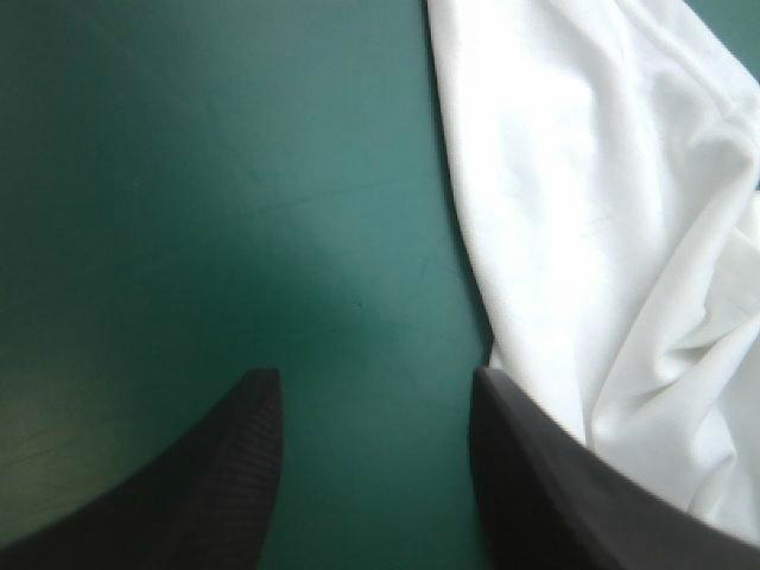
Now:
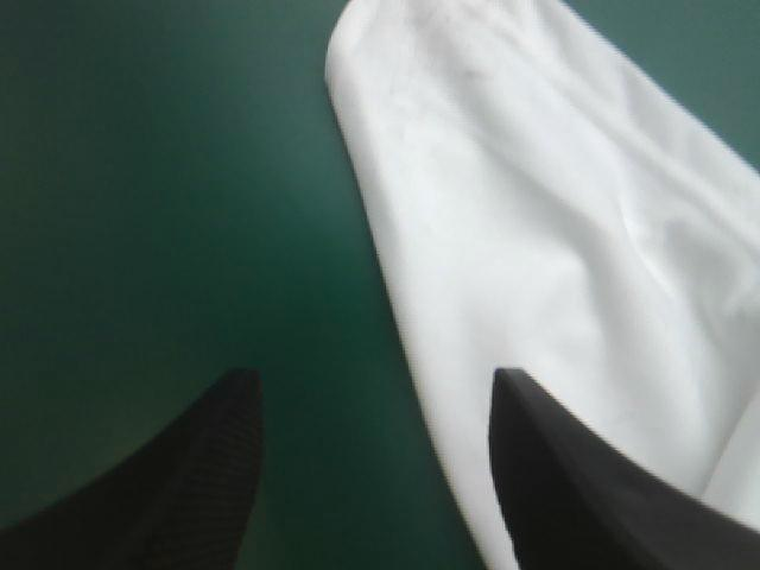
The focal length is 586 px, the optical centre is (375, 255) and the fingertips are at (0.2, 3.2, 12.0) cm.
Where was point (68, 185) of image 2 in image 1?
out of view
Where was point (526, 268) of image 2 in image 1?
[548, 91]
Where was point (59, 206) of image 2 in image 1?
out of view
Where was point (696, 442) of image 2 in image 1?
[656, 242]
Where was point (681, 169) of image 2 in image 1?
[671, 35]
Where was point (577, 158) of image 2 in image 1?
[598, 10]
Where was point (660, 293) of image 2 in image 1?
[645, 125]
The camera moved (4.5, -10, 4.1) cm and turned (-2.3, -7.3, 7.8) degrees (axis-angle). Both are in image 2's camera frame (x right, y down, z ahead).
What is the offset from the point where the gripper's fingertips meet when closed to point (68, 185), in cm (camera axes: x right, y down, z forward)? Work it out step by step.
In image 1: out of view, so can't triangulate
Estimated depth ≈ 20.8 cm
Right of the camera = (x - centre x) · depth / focal length = (68 - 375) · 20.8 / 586 = -10.9 cm
Down from the camera = (y - centre y) · depth / focal length = (185 - 255) · 20.8 / 586 = -2.5 cm
From the fingertips = (right, down, depth) - fingertips = (-10.9, -2.5, 20.8) - (0.2, 3.2, 12.0) = (-11.1, -5.7, 8.8) cm
If I closed now, would that point be between the fingertips? no
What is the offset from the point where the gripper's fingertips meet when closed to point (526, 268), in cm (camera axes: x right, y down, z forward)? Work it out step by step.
In image 1: (548, 91)
Lens distortion: small
Corrected for the turn = (548, 91) rotated by (2.3, 7.3, -7.8) degrees = (608, 29)
Shift in y = 29 - 268 = -239 px
Pixels from centre = 29 - 255 = -226 px
Depth = (focal length · move down - pixels from centre · move ahead) / shift = (586 · (-10) - (-226) · 4.1) / (-239) = (-5860 - (-926.6)) / (-239) = -4933.4 / (-239) = 20.6 cm
Right of the camera = (x - centre x) · depth / focal length = (526 - 375) · 20.6 / 586 = 5.3 cm
Down from the camera = (y - centre y) · depth / focal length = (268 - 255) · 20.6 / 586 = 0.5 cm
From the fingertips = (right, down, depth) - fingertips = (5.3, 0.5, 20.6) - (0.2, 3.2, 12.0) = (5.1, -2.7, 8.6) cm
If I closed now, would that point be between the fingertips? no
